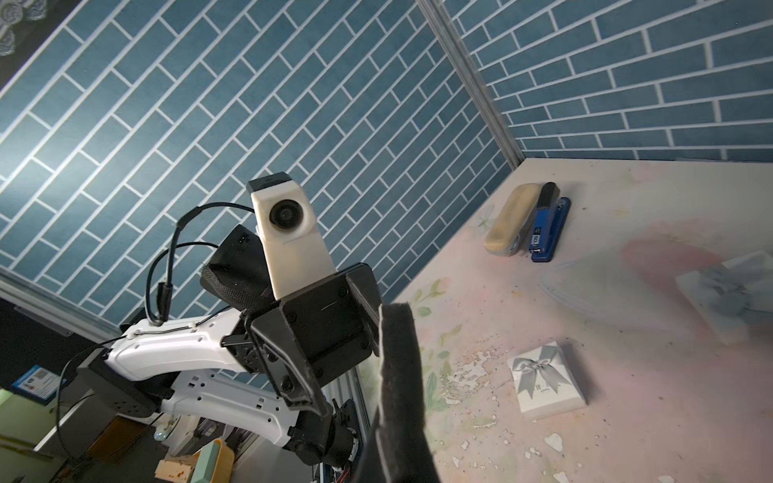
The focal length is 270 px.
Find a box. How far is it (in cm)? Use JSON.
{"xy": [546, 384], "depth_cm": 35.2}
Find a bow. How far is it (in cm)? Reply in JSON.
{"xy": [524, 366], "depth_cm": 37.7}
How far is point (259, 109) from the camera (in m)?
0.591
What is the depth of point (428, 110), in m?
0.708
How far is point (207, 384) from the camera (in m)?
0.401
